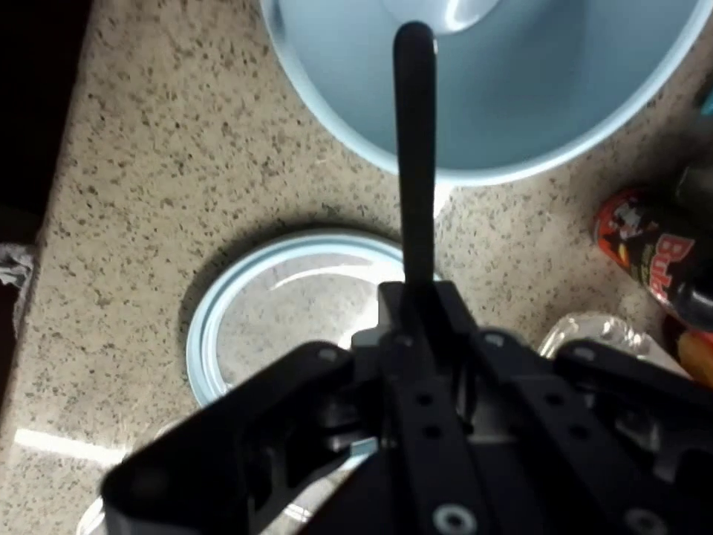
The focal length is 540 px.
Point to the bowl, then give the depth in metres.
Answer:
(536, 104), 0.263 metres

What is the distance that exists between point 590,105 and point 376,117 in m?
0.094

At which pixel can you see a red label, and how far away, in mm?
(669,258), 299 mm

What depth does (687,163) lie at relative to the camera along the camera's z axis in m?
0.353

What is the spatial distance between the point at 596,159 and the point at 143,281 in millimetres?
292

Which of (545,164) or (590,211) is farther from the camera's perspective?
(590,211)

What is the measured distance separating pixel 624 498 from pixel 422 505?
0.027 meters

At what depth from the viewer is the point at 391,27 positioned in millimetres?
287

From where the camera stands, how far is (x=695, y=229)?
0.301m

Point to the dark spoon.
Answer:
(416, 149)

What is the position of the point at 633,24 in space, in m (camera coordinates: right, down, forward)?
(0.116, -0.103, 0.238)

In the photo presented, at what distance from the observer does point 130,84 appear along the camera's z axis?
0.283 meters

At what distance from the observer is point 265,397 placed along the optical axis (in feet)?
0.344

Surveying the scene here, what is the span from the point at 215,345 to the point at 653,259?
27.1 centimetres

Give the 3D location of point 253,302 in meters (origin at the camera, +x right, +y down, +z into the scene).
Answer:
(-0.068, 0.023, 0.357)

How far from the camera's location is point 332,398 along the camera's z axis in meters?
0.118

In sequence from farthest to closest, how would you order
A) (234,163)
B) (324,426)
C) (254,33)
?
(234,163), (254,33), (324,426)

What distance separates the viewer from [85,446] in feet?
1.288

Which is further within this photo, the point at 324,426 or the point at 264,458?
the point at 324,426

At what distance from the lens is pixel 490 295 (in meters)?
0.377
